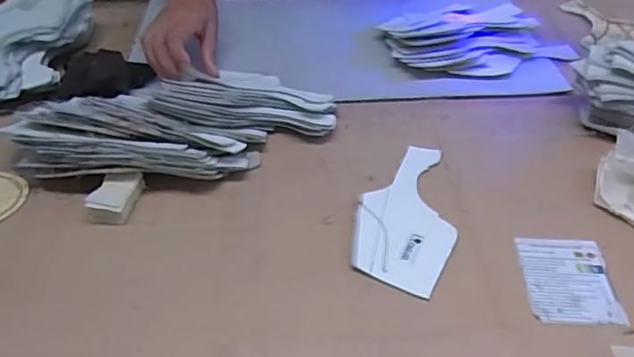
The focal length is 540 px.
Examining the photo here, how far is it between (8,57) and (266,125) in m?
0.313

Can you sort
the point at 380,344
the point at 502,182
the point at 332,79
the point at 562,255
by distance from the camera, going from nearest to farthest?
the point at 380,344 < the point at 562,255 < the point at 502,182 < the point at 332,79

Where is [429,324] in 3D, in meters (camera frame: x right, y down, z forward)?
(0.089, 0.115, 0.428)

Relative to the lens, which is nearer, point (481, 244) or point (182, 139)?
point (481, 244)

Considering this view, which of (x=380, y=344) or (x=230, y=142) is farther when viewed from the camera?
(x=230, y=142)

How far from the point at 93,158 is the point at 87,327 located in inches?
6.04

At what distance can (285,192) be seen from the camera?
1.786 ft

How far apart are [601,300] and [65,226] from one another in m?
0.469

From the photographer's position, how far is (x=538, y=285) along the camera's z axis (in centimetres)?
45.5

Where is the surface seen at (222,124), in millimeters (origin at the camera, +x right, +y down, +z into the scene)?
(-99, -57, 569)

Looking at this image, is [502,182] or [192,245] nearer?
[192,245]

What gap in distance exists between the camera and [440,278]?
45.9 cm

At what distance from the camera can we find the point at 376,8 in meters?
0.800

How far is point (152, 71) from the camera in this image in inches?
26.15

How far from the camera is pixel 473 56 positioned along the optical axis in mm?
698

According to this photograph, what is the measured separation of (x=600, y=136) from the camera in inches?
23.42

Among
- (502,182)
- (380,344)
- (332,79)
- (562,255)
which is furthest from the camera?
(332,79)

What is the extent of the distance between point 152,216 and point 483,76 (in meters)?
0.441

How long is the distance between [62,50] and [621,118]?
0.668 meters

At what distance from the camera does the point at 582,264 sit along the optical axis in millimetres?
471

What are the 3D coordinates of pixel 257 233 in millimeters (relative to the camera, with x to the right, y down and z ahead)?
(-55, 51, 505)

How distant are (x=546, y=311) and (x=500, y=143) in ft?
0.688

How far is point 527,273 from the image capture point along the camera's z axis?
1.519 feet
